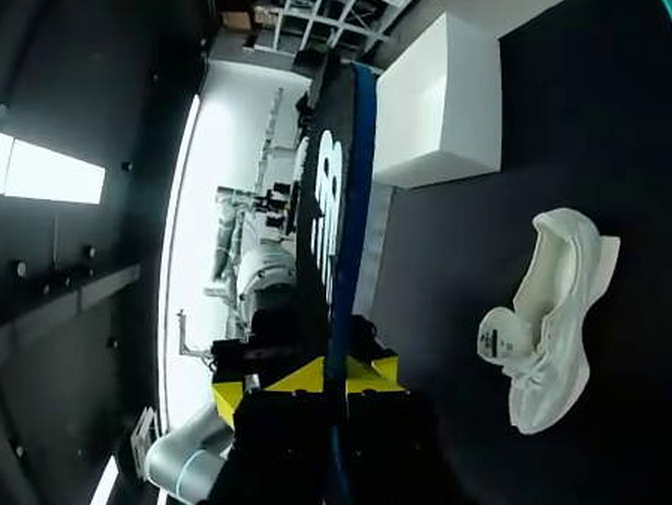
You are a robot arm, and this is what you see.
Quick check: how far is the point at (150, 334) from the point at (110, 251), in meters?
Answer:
A string stretched from the point at (150, 334) to the point at (110, 251) would measure 1.57 m.
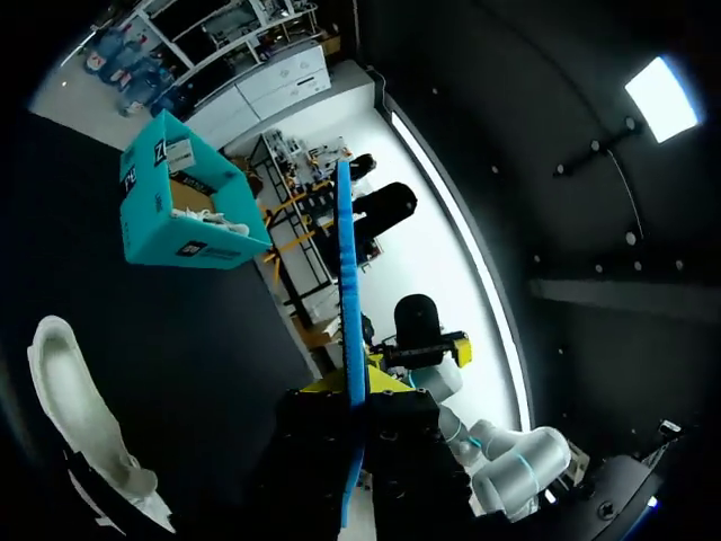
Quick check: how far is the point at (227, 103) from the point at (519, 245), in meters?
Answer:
A string stretched from the point at (227, 103) to the point at (519, 245) would measure 4.22 m.
